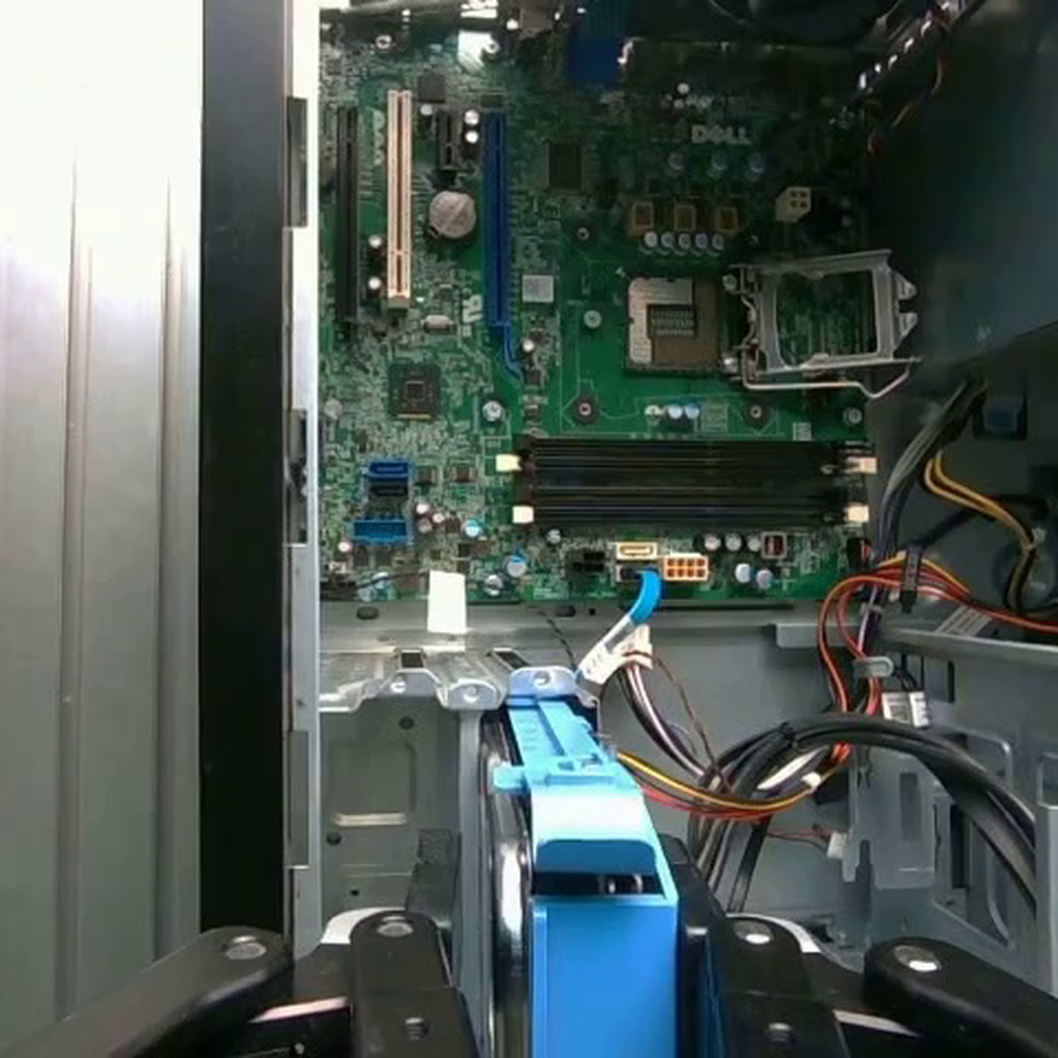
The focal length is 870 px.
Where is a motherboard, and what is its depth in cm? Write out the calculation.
Location: (556, 252)
Edge pixels: (598, 597), (603, 83)
Size in pixels = sqrt((603 - 598)^2 + (597 - 83)^2) = 514 px
Physical size: about 22.1 cm
Depth = focal length * physical size / size in pixels = 870 * 22.1 / 514 = 37.4 cm
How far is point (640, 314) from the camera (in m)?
0.37
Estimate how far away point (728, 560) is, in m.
0.37
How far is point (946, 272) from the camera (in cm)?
33.6
